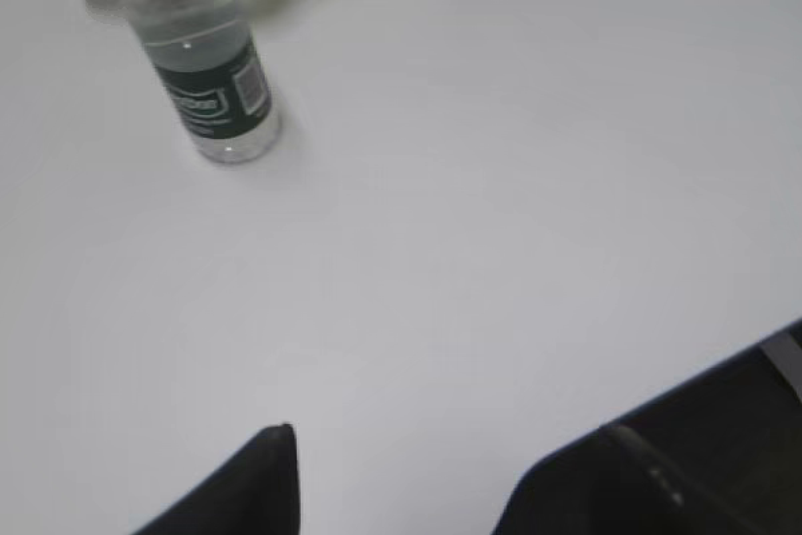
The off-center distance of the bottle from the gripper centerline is 4.9 inches left.
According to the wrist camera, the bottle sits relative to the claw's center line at 3.0 inches up.
